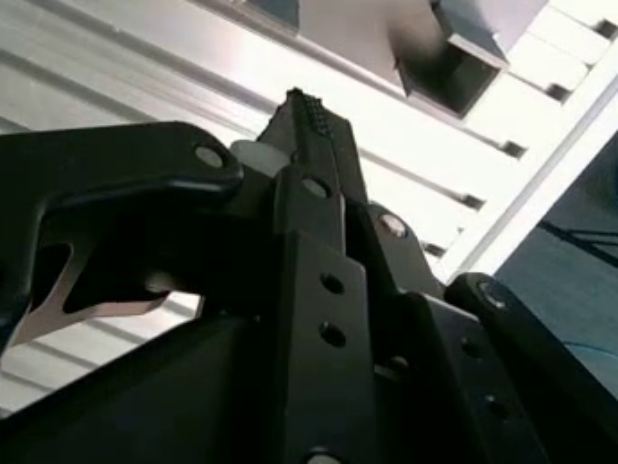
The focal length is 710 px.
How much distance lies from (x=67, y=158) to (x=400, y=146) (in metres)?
0.32

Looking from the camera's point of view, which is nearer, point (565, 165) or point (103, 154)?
point (103, 154)

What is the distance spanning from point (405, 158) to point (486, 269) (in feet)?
0.32

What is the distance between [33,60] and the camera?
1.203 ft

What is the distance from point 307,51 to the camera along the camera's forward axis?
1.205ft

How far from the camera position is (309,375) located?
0.255ft

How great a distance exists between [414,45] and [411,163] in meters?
0.07

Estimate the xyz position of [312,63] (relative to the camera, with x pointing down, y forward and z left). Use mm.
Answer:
(-89, 372, -2)

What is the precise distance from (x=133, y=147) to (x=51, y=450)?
5.3 centimetres

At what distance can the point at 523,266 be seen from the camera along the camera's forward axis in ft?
5.00

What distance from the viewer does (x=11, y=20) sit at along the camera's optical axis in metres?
0.35

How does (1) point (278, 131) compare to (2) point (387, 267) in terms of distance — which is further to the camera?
(1) point (278, 131)

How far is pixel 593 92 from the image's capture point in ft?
1.27

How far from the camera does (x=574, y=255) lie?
1.51 meters

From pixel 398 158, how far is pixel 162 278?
31.1cm

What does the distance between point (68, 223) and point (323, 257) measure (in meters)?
0.04

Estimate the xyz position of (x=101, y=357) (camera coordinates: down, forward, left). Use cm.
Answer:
(8.8, 49.6, 14.6)

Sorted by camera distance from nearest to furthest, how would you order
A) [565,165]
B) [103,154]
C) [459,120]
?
[103,154], [459,120], [565,165]

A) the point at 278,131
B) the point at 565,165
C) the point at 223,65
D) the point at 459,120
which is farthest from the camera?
the point at 565,165

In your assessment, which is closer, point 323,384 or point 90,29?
point 323,384

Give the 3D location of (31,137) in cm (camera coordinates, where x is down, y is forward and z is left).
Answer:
(-1.3, 9.5, 3.8)

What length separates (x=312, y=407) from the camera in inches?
2.91

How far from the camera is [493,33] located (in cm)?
35.9
